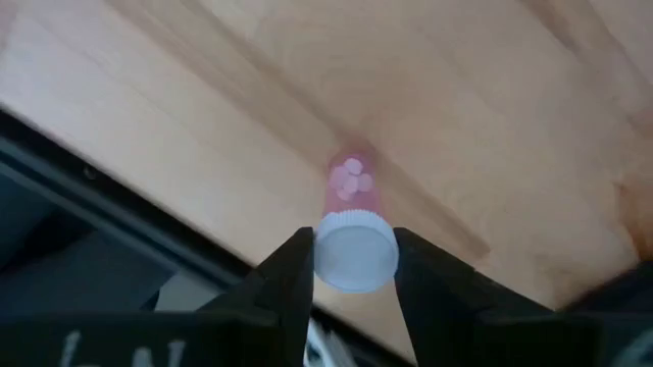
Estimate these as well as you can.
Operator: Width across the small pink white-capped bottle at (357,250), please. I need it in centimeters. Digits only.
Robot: 2
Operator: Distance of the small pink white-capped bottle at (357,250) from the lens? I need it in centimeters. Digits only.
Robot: 10
